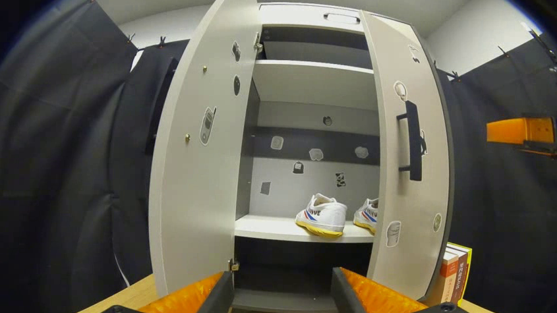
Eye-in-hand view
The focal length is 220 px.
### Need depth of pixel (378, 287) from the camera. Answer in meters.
Somewhere near 0.095 meters.

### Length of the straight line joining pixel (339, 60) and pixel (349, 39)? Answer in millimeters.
I get 133 millimeters.

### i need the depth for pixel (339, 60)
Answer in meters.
About 0.675 meters.

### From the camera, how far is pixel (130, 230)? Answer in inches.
Approximately 31.5 inches.

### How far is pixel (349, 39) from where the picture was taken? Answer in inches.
Estimated at 21.4 inches.

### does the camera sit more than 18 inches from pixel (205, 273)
No

